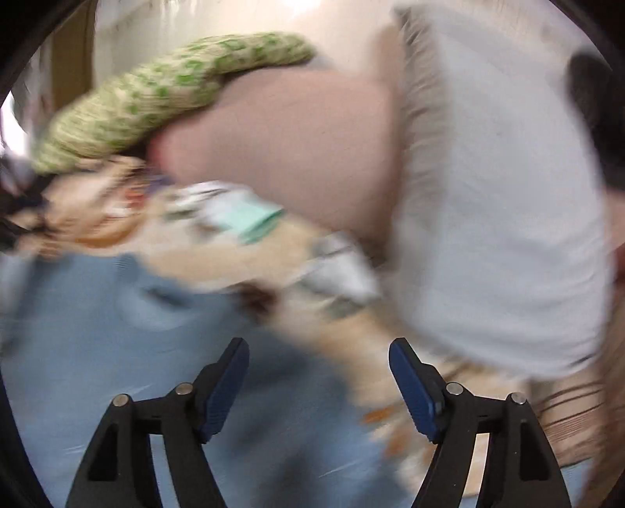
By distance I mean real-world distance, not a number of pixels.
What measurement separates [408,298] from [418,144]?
14.2cm

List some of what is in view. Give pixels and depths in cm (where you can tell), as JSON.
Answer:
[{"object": "pink cushion", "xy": [292, 145], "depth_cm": 28.1}, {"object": "green-and-cream patterned pillow", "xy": [156, 82]}, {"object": "blue knit sweater", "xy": [97, 352]}]

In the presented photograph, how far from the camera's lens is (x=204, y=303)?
0.748 feet

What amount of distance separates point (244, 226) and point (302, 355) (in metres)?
0.18

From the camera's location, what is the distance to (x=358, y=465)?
155 millimetres

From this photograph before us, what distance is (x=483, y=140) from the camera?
0.14m

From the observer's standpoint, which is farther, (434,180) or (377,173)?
(377,173)

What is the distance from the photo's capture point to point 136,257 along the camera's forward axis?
0.24 metres

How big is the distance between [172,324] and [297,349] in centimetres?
12.8

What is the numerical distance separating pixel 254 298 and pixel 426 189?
19.4 cm

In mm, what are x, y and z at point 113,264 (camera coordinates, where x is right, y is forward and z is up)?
(-263, 229, 12)

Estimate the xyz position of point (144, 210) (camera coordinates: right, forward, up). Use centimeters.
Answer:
(-27.7, 30.5, 10.3)

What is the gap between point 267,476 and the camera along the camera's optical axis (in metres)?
0.14

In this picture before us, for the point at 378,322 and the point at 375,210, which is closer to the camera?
the point at 378,322

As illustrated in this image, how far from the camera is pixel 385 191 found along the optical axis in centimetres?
26.9

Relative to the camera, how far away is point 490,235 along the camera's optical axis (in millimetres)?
149

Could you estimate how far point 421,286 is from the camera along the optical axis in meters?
0.17

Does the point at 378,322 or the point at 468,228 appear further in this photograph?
the point at 378,322
